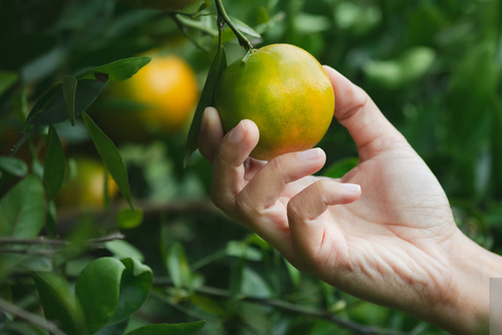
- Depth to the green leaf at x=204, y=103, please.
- 53.3 cm.
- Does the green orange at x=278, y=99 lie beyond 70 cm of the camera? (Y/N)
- N.
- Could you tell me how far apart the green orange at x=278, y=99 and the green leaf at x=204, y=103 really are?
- 4.1 cm.
